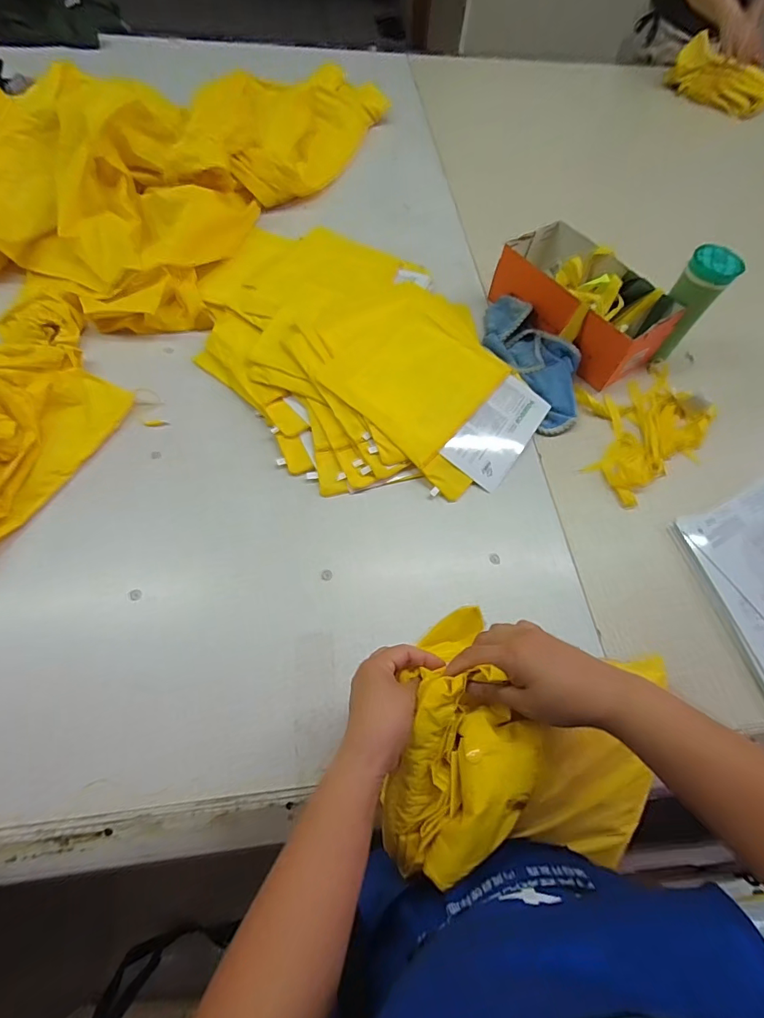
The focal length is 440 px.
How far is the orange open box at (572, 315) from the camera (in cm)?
80.5
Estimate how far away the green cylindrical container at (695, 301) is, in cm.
75.6
